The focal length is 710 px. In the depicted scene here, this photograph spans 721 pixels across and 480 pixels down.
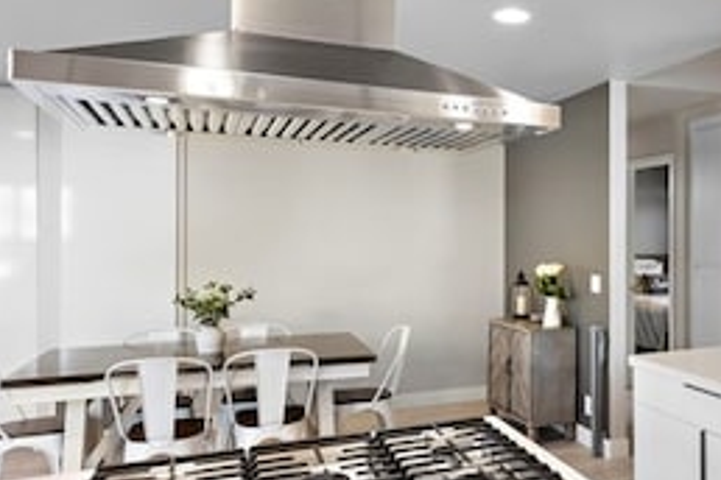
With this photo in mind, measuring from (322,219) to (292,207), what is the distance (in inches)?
9.2

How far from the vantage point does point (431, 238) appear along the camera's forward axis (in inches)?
230

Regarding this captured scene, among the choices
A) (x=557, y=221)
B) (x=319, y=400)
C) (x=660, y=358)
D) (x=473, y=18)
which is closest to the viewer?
(x=660, y=358)

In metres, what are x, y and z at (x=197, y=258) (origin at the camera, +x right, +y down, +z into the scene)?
(-1.04, 0.13, 5.58)

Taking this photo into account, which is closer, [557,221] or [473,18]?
[473,18]

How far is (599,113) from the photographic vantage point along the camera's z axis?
4384 mm

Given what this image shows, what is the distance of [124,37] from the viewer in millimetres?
4006

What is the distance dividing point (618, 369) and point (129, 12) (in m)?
3.15

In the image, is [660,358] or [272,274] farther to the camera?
[272,274]

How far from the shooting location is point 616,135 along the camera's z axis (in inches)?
162

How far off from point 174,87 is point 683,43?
2.76m

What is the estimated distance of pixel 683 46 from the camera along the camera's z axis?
329cm

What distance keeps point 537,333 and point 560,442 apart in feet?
2.62

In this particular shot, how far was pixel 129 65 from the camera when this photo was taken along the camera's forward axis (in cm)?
137

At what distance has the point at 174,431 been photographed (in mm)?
3645

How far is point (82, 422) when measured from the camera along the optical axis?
379cm

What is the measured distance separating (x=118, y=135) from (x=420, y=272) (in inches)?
89.5

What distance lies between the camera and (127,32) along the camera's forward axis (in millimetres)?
3881

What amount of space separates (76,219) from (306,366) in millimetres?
2282

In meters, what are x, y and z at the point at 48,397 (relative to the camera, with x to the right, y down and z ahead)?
(-1.26, 0.69, 3.65)

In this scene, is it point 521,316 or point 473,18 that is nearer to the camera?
point 473,18

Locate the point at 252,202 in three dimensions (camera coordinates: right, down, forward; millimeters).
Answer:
(-684, -275, 5644)

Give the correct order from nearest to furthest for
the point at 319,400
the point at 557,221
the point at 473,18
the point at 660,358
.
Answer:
1. the point at 660,358
2. the point at 473,18
3. the point at 319,400
4. the point at 557,221
